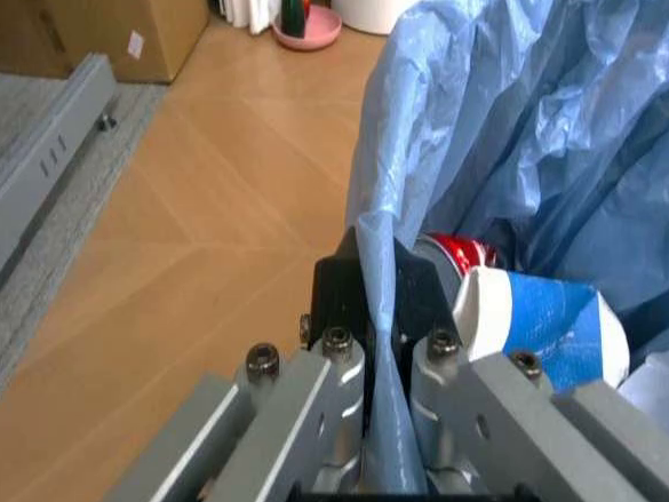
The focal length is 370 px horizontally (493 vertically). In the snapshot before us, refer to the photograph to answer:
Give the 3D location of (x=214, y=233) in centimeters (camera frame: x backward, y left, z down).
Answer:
(-66.3, 21.4, -2.3)

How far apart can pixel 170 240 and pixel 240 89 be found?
40.9cm

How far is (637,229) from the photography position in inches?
7.64

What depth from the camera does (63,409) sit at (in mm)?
488

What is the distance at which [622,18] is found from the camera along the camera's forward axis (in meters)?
0.17

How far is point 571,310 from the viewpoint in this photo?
18.7cm

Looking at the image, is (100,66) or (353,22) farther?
(353,22)

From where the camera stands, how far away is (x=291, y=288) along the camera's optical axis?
0.60 metres

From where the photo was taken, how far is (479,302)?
168mm

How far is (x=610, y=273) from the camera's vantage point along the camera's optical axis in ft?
0.67

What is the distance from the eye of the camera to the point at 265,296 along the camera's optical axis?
1.940 feet

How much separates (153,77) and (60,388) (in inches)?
24.88

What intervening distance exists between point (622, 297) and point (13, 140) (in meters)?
1.06

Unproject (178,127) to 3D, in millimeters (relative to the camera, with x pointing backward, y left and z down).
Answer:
(-841, 353, -210)

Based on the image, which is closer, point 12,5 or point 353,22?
point 12,5

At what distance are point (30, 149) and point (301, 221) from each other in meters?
0.47

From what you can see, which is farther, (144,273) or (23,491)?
(144,273)

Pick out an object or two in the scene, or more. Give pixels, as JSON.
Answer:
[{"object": "red-white can", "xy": [461, 253]}, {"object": "blue-white packet", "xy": [546, 326]}]
